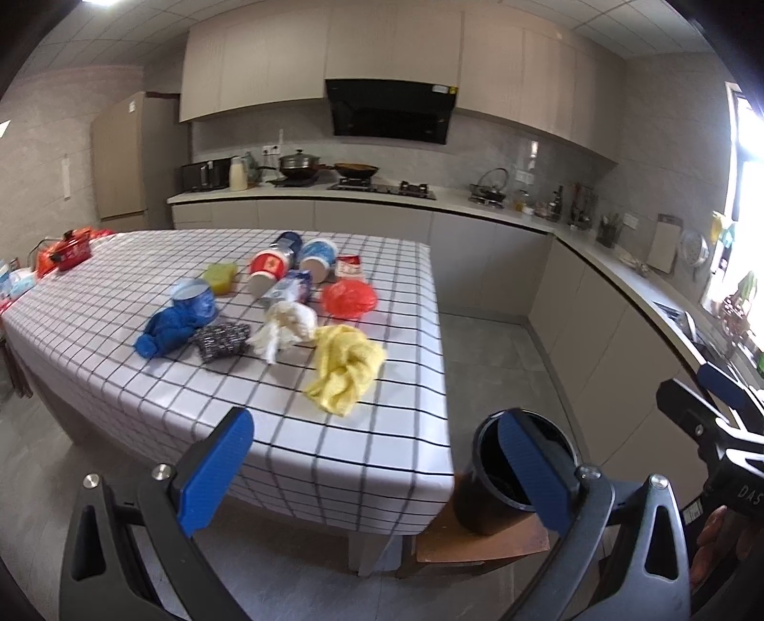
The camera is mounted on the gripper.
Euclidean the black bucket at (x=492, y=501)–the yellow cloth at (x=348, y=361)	378 mm
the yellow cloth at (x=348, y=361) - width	65 mm
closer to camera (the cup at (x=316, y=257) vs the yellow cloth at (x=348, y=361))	the yellow cloth
